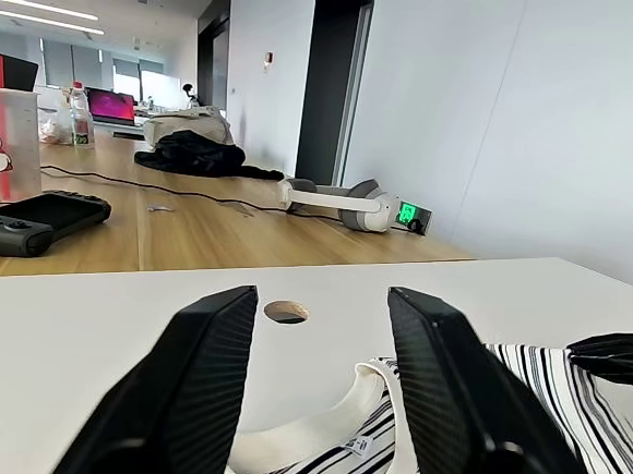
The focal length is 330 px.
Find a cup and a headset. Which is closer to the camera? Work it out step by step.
Cup: at (8, 109), depth ≈ 48.1 cm
Headset: at (367, 207), depth ≈ 75.1 cm
Depths: 48.1 < 75.1
Closer to the camera: cup
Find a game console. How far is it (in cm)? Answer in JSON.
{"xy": [20, 229], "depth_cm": 36.8}
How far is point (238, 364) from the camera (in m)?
0.086
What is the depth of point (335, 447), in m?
0.197
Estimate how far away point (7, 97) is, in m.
0.473
